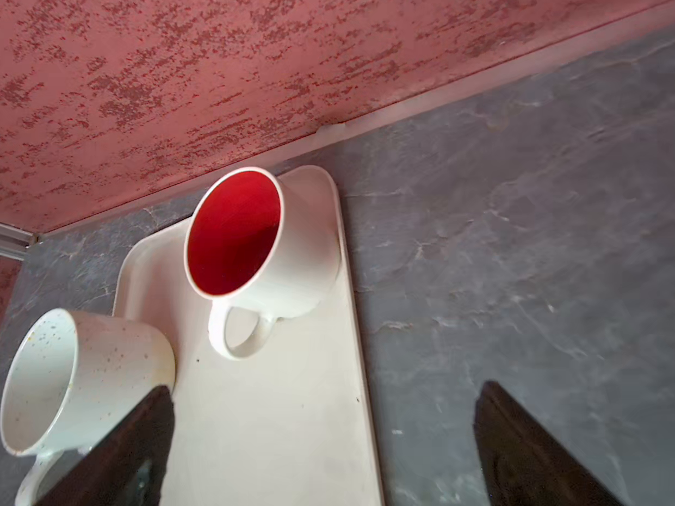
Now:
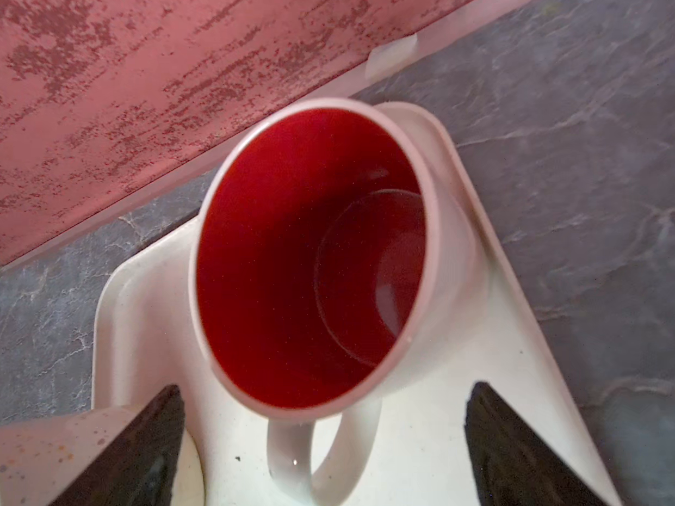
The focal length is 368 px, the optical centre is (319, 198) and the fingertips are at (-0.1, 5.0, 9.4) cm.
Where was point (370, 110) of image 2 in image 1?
[274, 178]
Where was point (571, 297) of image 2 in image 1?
[375, 281]
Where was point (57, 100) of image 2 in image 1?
[121, 130]
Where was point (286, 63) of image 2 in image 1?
[265, 127]
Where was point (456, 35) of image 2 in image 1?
[363, 129]
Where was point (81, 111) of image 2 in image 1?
[134, 137]
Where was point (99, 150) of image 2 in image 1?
[138, 161]
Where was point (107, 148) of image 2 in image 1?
[144, 161]
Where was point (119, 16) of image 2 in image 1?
[168, 94]
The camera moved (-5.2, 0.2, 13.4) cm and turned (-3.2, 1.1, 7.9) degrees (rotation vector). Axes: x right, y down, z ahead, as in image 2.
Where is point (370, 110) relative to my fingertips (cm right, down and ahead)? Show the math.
Same point in image 1: (274, 178)
Lens distortion: small
Corrected for the turn = (274, 178) rotated by (3.2, -1.1, -7.9) degrees = (263, 164)
Shift in x = 263 - 370 = -107 px
Pixels from centre = 263 - 319 = -56 px
Depth = (focal length · move right - pixels from centre · move ahead) / shift = (368 · (-5.2) - (-56) · 13.4) / (-107) = (-1913.6 - (-750.4)) / (-107) = -1163.2 / (-107) = 10.9 cm
Right of the camera ≈ 1.5 cm
Down from the camera ≈ -2.4 cm
From the fingertips = (right, down, depth) - fingertips = (1.5, -2.4, 10.9) - (-0.1, 5.0, 9.4) = (1.6, -7.4, 1.5) cm
Between the fingers? no
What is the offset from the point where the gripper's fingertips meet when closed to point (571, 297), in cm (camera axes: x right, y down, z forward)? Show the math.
Same point in image 1: (375, 281)
Lens distortion: small
Corrected for the turn = (375, 281) rotated by (3.2, -1.1, -7.9) degrees = (377, 252)
Shift in x = 377 - 571 = -194 px
Pixels from centre = 377 - 319 = 58 px
Depth = (focal length · move right - pixels from centre · move ahead) / shift = (368 · (-5.2) - 58 · 13.4) / (-194) = (-1913.6 - 777.2) / (-194) = -2690.8 / (-194) = 13.9 cm
Right of the camera ≈ 9.5 cm
Down from the camera ≈ 3.5 cm
From the fingertips = (right, down, depth) - fingertips = (9.5, 3.5, 13.9) - (-0.1, 5.0, 9.4) = (9.6, -1.5, 4.5) cm
Between the fingers? no
